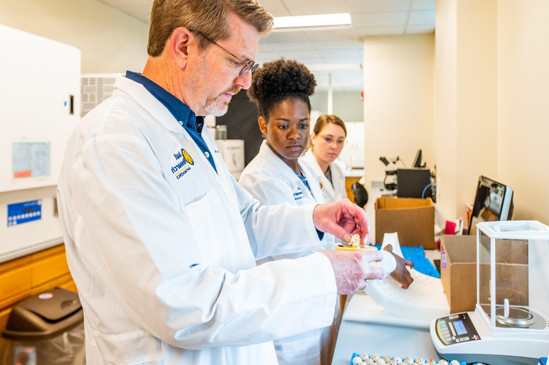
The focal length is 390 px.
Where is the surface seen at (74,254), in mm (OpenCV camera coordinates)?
(-403, 144, 790)

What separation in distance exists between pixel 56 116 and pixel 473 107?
2.40m

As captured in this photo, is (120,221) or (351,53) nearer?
(120,221)

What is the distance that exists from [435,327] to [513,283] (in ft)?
0.81

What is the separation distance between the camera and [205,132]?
117cm

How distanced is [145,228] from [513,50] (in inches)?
73.3

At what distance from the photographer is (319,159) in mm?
2971

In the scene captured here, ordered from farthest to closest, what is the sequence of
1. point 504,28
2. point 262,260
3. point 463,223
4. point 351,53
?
point 351,53 → point 463,223 → point 504,28 → point 262,260

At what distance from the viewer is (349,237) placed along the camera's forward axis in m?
1.10

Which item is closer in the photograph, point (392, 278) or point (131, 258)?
point (131, 258)

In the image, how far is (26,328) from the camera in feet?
6.69

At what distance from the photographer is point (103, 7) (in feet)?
12.0

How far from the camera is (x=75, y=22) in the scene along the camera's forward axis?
3.29 m

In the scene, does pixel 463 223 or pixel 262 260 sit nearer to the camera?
pixel 262 260

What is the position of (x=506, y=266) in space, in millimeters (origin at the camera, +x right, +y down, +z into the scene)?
(614, 223, 1037)

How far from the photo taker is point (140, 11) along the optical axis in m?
3.93

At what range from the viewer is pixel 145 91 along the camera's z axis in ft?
2.80

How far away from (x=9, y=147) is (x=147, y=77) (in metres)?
1.54

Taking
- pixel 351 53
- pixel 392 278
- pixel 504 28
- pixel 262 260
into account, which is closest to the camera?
pixel 392 278

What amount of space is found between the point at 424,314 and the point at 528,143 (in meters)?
0.86

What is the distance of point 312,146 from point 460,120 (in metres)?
1.25

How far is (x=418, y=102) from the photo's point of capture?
4879 mm

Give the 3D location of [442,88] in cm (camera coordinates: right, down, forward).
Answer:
(127, -71, 295)
